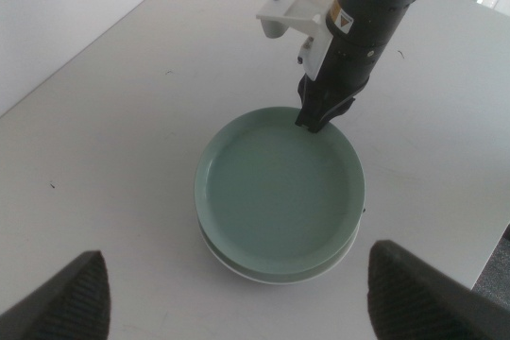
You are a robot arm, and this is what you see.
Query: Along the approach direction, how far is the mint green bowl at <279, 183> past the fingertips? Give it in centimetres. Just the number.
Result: 32.4
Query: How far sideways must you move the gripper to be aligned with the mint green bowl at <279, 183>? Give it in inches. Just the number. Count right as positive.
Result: 2.0
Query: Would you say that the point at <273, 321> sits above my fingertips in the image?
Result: no
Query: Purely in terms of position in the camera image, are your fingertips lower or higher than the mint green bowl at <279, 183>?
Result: lower
